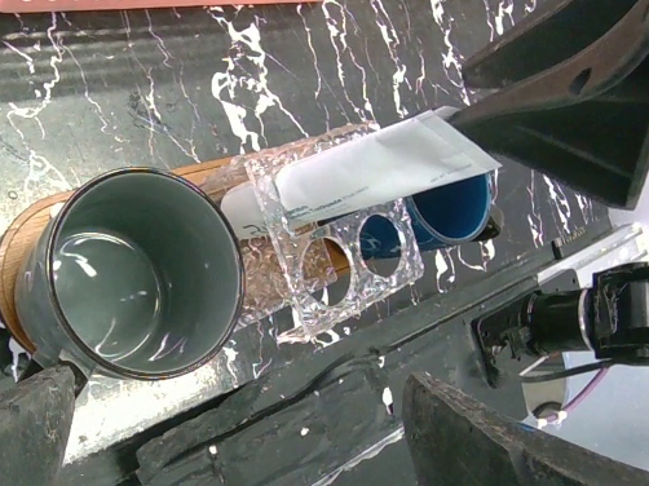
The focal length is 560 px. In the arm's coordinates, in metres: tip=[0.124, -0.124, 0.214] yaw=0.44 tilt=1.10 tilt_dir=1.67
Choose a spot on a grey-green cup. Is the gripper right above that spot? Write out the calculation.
Grey-green cup: at (131, 274)
Going straight down, the gripper lands at: (112, 382)
Offset right in the image ≈ 0.036 m
Offset up in the image ≈ 0.059 m
Image right, in the arm's axes = (cos(yaw), sin(yaw)) = (cos(0.44), sin(0.44)) = (0.905, 0.426)
Image up, in the arm's axes = (-sin(yaw), cos(yaw)) = (-0.426, 0.905)
Move = offset right × image right + offset up × image up = 0.036 × (0.905, 0.426) + 0.059 × (-0.426, 0.905) = (0.007, 0.069) m
Target = tip + move = (0.124, -0.124) + (0.007, 0.069) = (0.131, -0.055) m
Length of the move = √(0.007² + 0.069²) = 0.069 m
Lined up (within 0.02 m)? 0.069 ≥ 0.02, so no
